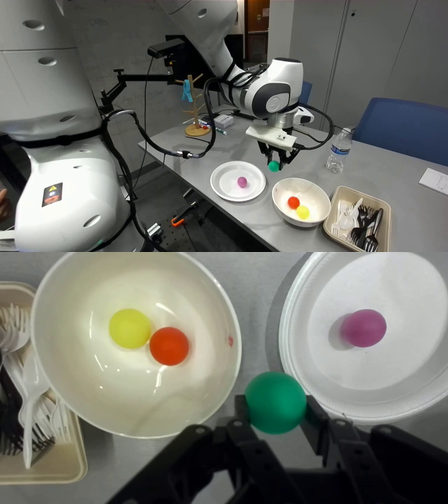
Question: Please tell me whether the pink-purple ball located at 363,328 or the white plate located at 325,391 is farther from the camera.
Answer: white plate

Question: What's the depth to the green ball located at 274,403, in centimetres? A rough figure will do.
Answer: 15

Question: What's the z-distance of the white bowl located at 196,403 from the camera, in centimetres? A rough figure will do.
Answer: 26

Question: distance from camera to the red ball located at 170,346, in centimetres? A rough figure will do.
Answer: 25

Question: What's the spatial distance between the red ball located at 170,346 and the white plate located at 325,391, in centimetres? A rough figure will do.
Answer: 19

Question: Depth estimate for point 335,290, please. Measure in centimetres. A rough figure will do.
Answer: 28

